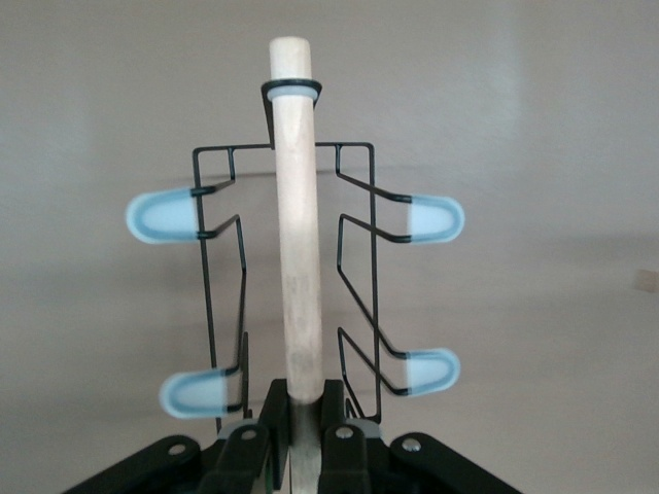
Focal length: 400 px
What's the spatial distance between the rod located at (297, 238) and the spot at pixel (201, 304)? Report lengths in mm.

301 millimeters

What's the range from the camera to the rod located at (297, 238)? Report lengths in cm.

13.3 centimeters

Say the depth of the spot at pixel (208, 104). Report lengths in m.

0.382 meters

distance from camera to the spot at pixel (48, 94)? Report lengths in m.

0.369 meters

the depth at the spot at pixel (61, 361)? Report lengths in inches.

15.7 inches

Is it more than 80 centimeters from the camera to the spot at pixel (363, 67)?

No

